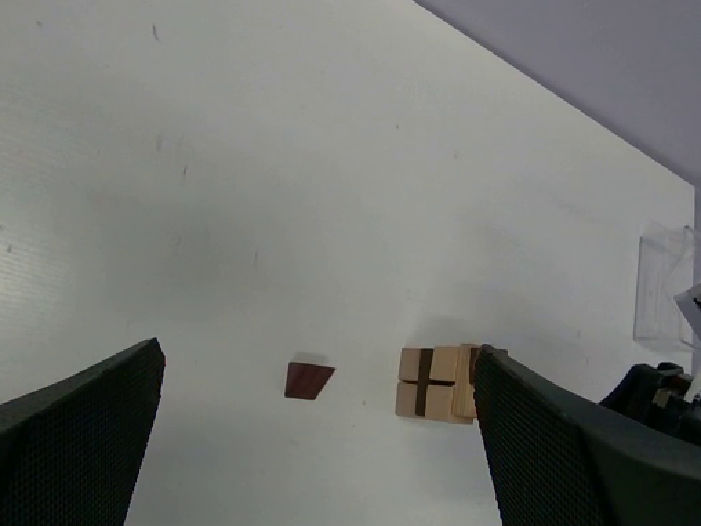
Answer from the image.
Depth of the spot at pixel (504, 412) from the viewer? No need to be exact. Spell it out.
=> twelve centimetres
Give the 3D distance separating the spot at pixel (13, 294) and the spot at pixel (152, 206). No need to be exact. Spell it out.
=> eleven centimetres
Find the depth of the spot at pixel (359, 256). No need to be exact. Spell it out.
=> fifty centimetres
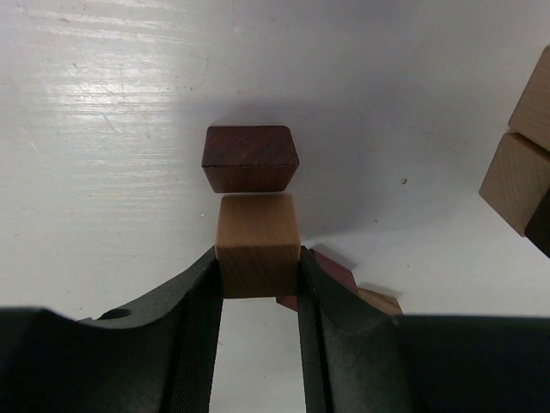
Depth of the spot at pixel (326, 57) from the viewer? No need to be exact. Spell it out.
=> eleven centimetres
Give the 3D distance separating the spot at pixel (269, 44) and the spot at pixel (82, 71). No need to be exact. Spell it out.
=> six centimetres
Find the depth of the spot at pixel (109, 269). No need to be exact. Spell it out.
=> sixteen centimetres
